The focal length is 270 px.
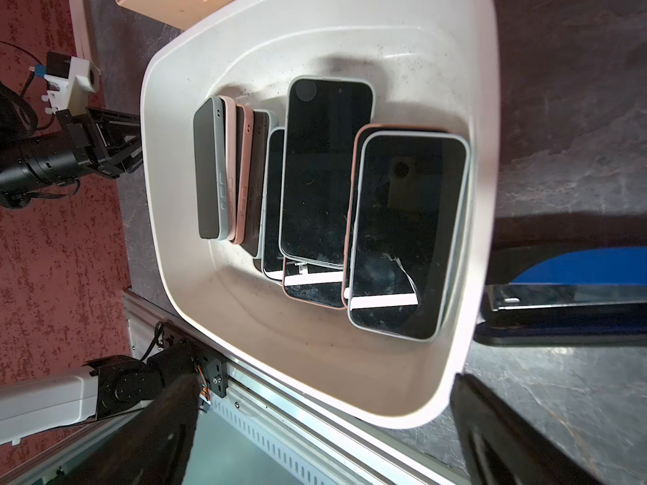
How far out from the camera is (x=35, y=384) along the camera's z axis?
12.88 inches

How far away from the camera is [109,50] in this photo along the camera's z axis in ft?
1.645

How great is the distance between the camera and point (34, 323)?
0.557m

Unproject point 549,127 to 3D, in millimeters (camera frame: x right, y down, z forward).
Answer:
(143, -68, 172)

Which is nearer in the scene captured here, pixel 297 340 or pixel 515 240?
pixel 515 240

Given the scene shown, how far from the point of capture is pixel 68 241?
0.583m

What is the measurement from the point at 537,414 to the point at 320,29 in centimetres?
32.2

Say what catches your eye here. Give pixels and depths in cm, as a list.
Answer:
- off-white storage box (480, 168): 13.0 cm

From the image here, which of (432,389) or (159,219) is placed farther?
(159,219)

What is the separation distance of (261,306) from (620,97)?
342 millimetres

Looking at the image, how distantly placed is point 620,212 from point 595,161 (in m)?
0.031

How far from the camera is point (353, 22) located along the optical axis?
0.197m

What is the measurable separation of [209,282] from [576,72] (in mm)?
404

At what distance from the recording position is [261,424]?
0.417m

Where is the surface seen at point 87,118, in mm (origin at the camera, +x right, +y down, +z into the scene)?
(-296, -145, 337)

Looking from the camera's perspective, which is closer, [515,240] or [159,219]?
[515,240]

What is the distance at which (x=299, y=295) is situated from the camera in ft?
0.940

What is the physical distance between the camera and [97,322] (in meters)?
0.646
